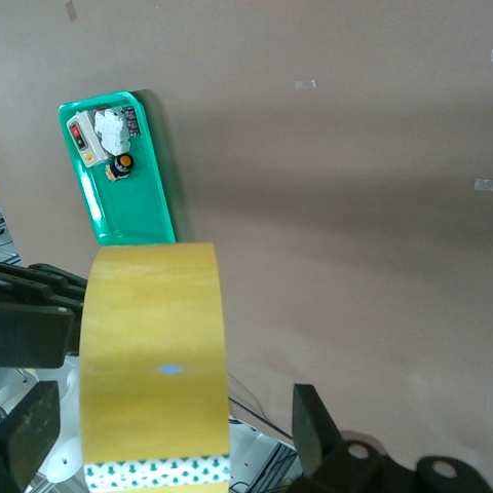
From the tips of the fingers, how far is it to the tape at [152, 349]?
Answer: 32 mm
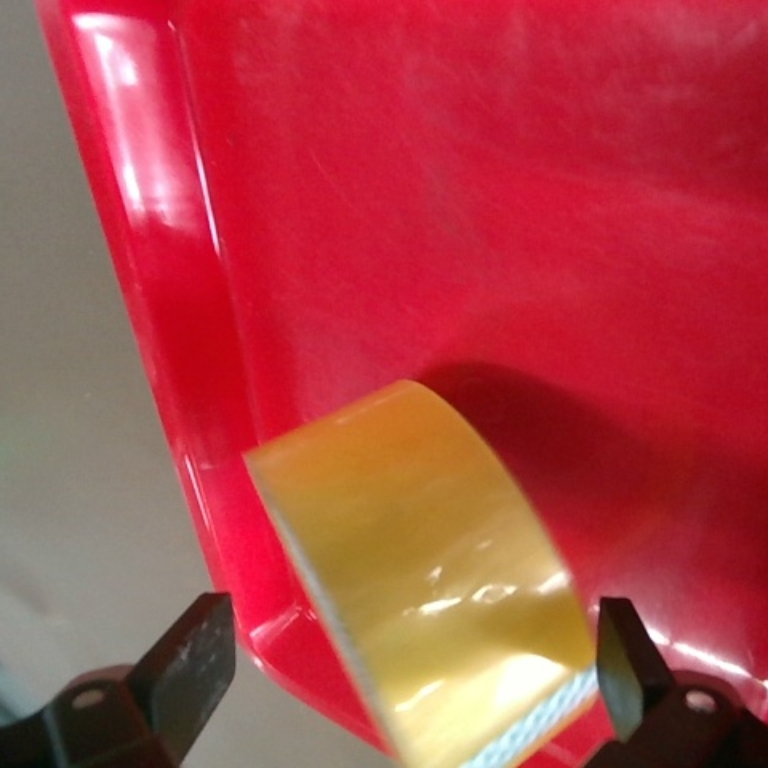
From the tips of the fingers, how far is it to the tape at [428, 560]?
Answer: 29 mm
